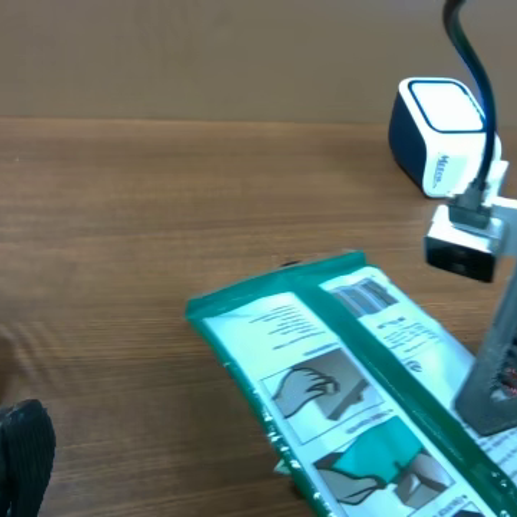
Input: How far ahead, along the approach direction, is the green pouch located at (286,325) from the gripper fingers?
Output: 0.167 meters.
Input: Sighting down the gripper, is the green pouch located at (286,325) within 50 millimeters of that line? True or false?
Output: False
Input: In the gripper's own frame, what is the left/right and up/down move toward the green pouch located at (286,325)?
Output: Left 0.006 meters / down 0.088 meters.
